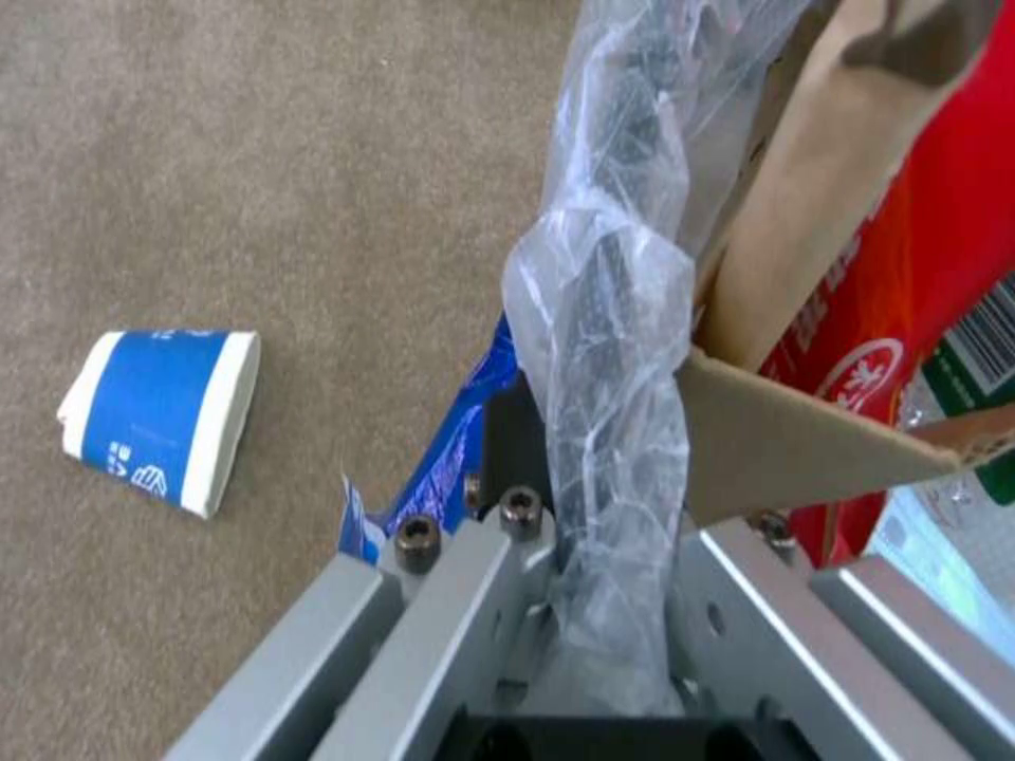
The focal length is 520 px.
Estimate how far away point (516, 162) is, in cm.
53.3
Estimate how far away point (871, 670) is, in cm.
6.4
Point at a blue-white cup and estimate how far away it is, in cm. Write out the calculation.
Location: (159, 415)
Opposite edges: (74, 380), (243, 429)
Size in pixels = sqrt((243 - 74)^2 + (429 - 380)^2) = 176 px
Physical size ≈ 12.3 cm
Distance from the camera = focal length * physical size / size in pixels = 520 * 12.3 / 176 = 36.3 cm
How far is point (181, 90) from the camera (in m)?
0.500
